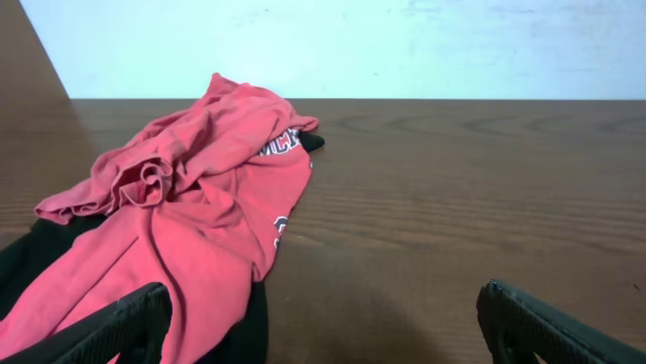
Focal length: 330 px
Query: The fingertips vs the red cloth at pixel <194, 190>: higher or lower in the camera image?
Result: lower
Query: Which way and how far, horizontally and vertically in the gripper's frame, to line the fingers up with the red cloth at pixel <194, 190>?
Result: left: 4.5 in; down: 2.4 in
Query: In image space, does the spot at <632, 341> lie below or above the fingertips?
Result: below
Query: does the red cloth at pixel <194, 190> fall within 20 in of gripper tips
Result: yes
